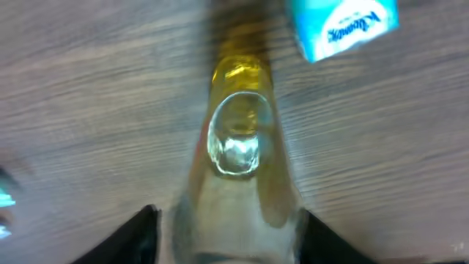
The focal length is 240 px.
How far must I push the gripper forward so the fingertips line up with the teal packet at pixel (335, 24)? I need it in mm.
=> around 74 mm
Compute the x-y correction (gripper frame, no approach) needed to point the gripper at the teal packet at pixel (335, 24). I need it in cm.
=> right by 5.8 cm, up by 7.0 cm
